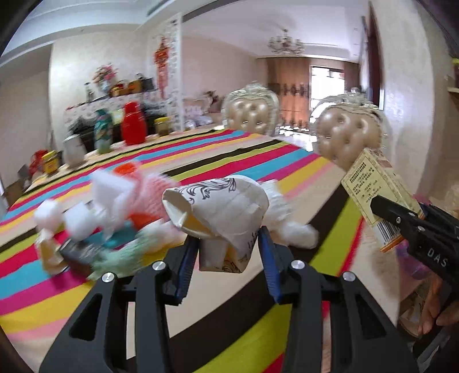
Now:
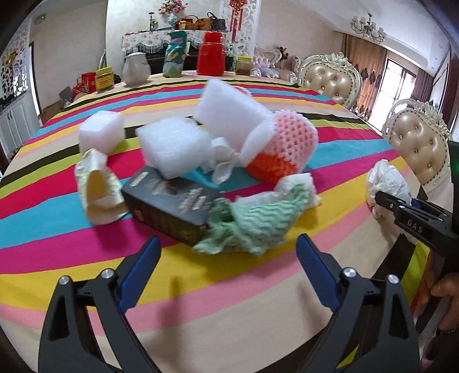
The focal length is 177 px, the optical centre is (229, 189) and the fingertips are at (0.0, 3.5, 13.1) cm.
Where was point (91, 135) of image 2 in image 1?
[42, 219]
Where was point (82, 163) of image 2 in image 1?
[37, 239]
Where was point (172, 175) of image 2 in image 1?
[79, 239]
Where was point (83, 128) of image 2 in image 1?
[36, 215]
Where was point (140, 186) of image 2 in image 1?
[66, 247]
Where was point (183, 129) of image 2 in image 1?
[82, 210]
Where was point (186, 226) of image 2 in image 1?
[84, 267]
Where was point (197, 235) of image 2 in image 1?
[89, 271]
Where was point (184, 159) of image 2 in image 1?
[82, 229]
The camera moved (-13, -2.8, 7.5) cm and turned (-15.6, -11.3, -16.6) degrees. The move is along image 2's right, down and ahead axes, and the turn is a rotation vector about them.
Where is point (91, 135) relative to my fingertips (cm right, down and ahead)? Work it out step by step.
In image 1: (42, 219)
Lens distortion: too large to triangulate
Depth by eye ~ 18.7 cm
Right of the camera ~ -19.7 cm
Down from the camera ~ -7.7 cm
From the fingertips = (right, down, depth) - fingertips = (-19.7, -7.7, 18.7) - (0.0, 3.5, 13.1) = (-19.7, -11.2, 5.6) cm
Is that point where the fingertips would close? no
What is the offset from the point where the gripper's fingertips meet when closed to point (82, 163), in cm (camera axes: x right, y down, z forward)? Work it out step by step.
In image 1: (37, 239)
Lens distortion: too large to triangulate
Depth by eye ~ 14.7 cm
Right of the camera ~ -16.6 cm
Down from the camera ~ -2.9 cm
From the fingertips = (right, down, depth) - fingertips = (-16.6, -2.9, 14.7) - (0.0, 3.5, 13.1) = (-16.6, -6.4, 1.6) cm
Is that point where the fingertips would close? no
